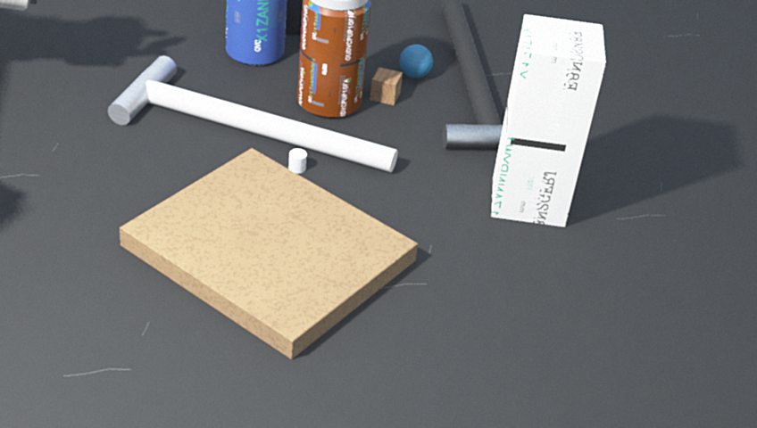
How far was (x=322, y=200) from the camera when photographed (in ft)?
3.847

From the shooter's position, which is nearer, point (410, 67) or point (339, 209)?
point (339, 209)

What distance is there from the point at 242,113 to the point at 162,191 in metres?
0.137

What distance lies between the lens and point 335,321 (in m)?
1.067

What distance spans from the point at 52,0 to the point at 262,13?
12.02 inches

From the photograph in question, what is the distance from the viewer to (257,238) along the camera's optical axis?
1118mm

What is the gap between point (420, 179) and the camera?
125.3cm

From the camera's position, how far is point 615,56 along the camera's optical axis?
149.2cm

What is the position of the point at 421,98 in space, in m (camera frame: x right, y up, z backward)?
(0.051, 0.136, -1.376)

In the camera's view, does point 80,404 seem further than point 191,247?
No

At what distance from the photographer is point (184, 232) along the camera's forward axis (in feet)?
3.659

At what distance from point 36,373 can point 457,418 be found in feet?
1.178

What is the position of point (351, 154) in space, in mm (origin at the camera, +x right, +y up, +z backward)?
(-29, 63, -1251)

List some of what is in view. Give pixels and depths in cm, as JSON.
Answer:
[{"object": "box", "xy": [270, 250], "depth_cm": 110.7}, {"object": "cap", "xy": [297, 160], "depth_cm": 123.1}]

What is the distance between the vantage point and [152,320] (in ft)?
3.456

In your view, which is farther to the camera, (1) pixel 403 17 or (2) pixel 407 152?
(1) pixel 403 17

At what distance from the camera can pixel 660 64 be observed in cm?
148.7

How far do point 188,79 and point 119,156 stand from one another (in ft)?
0.544
